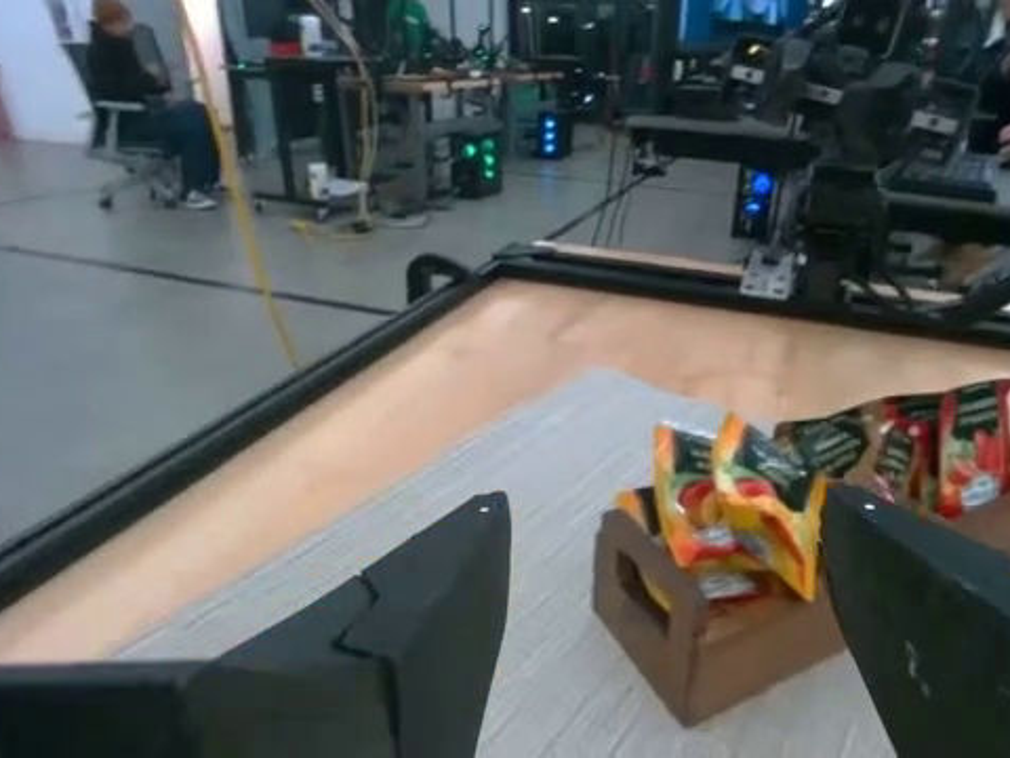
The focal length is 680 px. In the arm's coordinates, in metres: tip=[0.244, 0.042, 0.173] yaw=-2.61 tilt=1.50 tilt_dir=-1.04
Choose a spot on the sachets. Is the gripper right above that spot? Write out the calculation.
Sachets: at (745, 489)
Spot straight below the gripper: below the picture
Offset right in the picture ≈ 0.062 m
Offset up in the picture ≈ 0.171 m
Picture right, in the arm's axes = (cos(yaw), sin(yaw)) = (cos(-2.61), sin(-2.61)) = (-0.862, -0.507)
Picture up, in the arm's axes = (-sin(yaw), cos(yaw)) = (0.507, -0.862)
Move = offset right · picture right + offset up · picture up = 0.062 · (-0.862, -0.507) + 0.171 · (0.507, -0.862) = (0.033, -0.179) m
Goal = tip + move = (0.244, 0.042) + (0.033, -0.179) = (0.277, -0.137) m
Length of the move = √(0.033² + (-0.179)²) = 0.182 m
Lined up (within 0.02 m)? 0.182 ≥ 0.02, so no
